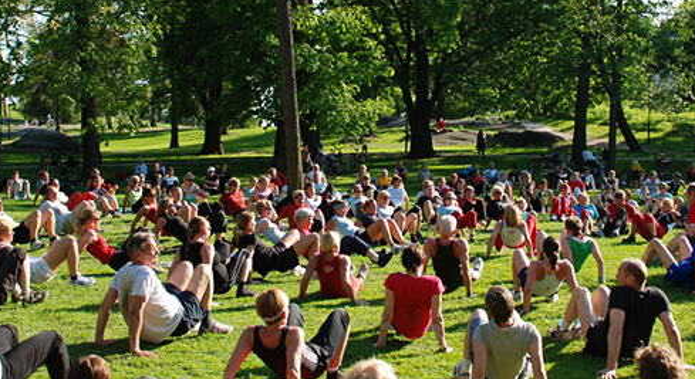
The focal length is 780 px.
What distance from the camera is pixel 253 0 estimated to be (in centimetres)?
2925

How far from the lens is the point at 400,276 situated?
346 inches

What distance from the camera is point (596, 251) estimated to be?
1111 centimetres

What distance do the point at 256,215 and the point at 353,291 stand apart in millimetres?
3866

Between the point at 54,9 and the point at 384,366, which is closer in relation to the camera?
the point at 384,366

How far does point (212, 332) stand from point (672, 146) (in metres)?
41.8

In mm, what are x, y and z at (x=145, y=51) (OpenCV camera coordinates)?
(-6807, -4671, 27247)

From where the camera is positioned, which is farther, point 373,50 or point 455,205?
point 373,50

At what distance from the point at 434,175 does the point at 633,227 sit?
1547 centimetres

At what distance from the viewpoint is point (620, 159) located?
3779cm

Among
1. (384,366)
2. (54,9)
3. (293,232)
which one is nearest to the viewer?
(384,366)

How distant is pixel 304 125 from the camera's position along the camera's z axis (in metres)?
29.9

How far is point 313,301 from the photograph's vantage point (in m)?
11.3

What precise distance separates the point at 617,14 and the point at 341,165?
44.2 feet

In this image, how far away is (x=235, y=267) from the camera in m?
11.5

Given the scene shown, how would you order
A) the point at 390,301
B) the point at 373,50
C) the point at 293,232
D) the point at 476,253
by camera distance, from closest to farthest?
the point at 390,301 → the point at 293,232 → the point at 476,253 → the point at 373,50

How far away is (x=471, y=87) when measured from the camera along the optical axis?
37.7 m

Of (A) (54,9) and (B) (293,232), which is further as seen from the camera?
(A) (54,9)

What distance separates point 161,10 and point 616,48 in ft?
56.4

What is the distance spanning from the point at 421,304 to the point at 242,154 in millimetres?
34839

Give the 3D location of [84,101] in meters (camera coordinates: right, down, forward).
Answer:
(-8.59, -2.88, 26.47)

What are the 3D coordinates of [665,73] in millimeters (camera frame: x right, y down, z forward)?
(14529, -5327, 34532)

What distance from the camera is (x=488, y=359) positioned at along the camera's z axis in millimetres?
7009
